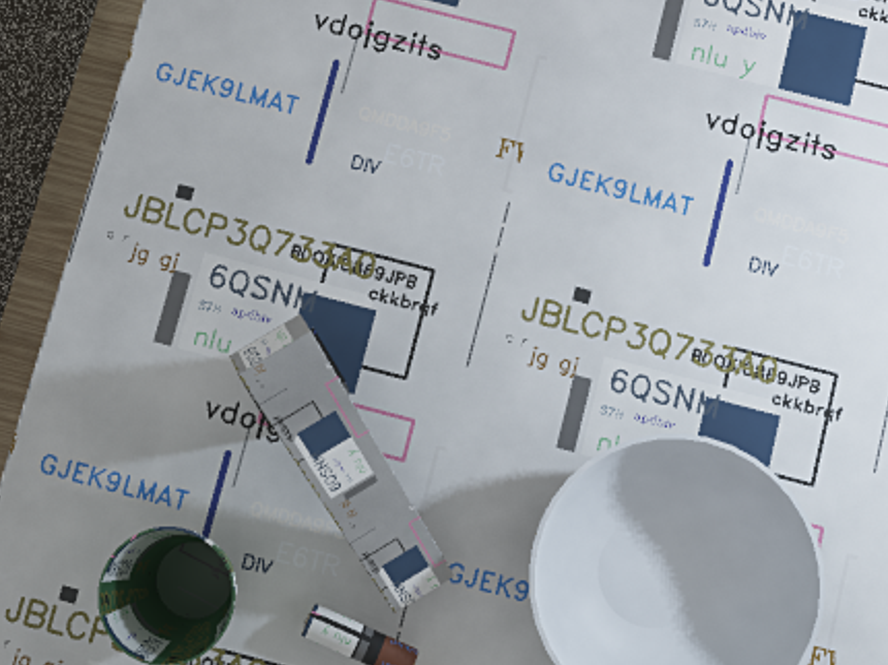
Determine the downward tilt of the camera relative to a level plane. approx. 82 degrees
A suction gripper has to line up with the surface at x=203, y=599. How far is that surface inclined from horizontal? approx. 0 degrees
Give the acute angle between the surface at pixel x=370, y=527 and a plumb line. approx. 51 degrees
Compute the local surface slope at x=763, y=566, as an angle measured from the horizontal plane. approx. 47 degrees
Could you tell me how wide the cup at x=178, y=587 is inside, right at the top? approx. 7.1 cm
